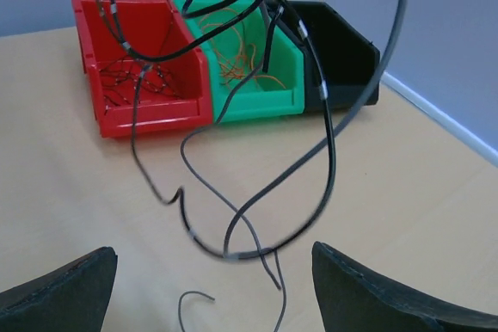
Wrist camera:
- Fingertips to the red tray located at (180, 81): how far?
- 32.0 cm.
- Fingertips to the black bin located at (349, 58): how far?
- 43.9 cm.
